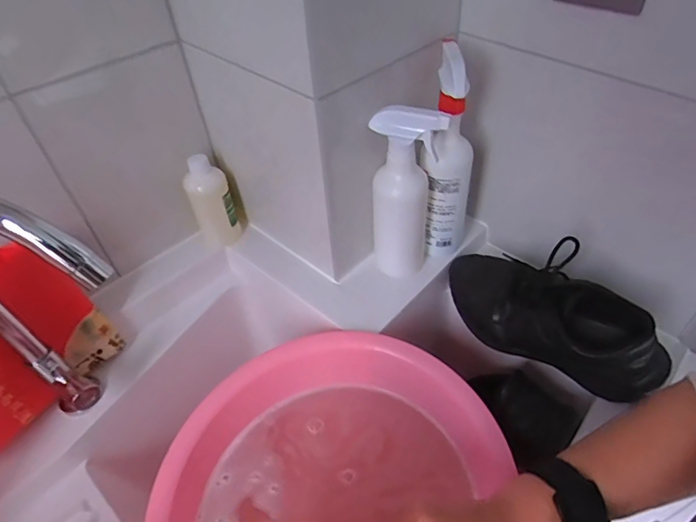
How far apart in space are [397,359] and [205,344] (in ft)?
0.965

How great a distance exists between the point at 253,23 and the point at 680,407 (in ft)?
1.677

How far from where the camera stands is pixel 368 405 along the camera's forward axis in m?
0.580

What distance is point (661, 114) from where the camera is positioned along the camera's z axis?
473 mm

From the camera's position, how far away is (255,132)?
582mm

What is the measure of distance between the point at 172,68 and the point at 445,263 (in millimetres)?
432

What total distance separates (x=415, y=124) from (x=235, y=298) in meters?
0.376

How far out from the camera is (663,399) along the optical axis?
386 millimetres

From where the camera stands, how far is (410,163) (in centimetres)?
53.0

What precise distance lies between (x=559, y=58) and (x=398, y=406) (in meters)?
0.448

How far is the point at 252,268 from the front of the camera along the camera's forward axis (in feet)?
2.233

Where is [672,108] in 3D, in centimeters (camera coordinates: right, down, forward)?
(33.9, -16.0, 45.8)

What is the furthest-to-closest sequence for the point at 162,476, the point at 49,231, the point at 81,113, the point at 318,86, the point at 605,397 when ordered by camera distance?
the point at 81,113, the point at 605,397, the point at 162,476, the point at 318,86, the point at 49,231

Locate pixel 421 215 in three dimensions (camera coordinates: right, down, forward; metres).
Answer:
(0.097, -0.059, 0.600)

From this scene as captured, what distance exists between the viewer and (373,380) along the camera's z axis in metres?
0.588

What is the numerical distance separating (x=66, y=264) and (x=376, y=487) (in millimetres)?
381

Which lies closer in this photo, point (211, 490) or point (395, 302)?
point (211, 490)

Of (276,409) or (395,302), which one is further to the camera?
(395,302)

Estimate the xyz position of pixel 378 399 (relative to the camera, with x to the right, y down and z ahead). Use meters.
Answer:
(0.041, 0.176, 0.587)

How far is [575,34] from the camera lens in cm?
45.3

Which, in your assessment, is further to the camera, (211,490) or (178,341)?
(178,341)

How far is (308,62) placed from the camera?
0.423 metres

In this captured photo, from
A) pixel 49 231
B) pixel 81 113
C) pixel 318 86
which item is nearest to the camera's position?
pixel 49 231
